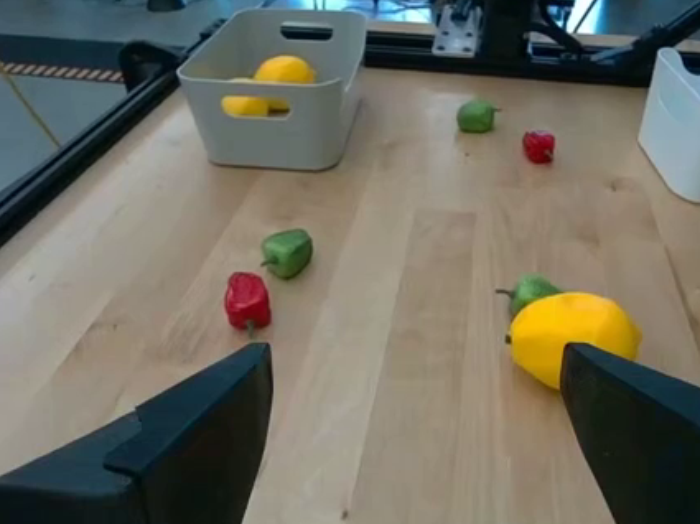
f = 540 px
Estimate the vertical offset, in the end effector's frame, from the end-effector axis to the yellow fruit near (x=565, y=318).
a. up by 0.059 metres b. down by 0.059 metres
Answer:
b
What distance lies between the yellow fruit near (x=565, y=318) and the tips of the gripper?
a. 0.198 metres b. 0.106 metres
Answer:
a
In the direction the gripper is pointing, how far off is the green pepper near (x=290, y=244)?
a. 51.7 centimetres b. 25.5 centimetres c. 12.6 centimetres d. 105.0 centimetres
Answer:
b
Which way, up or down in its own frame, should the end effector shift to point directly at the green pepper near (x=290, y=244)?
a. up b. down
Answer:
b
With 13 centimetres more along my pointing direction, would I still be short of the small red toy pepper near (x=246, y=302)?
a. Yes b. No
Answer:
a
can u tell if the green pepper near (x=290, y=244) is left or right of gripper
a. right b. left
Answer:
b
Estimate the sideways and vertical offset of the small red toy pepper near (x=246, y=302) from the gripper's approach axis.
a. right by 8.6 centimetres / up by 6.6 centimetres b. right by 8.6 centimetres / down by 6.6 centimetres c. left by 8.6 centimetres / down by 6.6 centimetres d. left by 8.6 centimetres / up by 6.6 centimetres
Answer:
c
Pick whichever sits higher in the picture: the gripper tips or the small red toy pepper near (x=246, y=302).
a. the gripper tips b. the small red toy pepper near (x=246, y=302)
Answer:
b
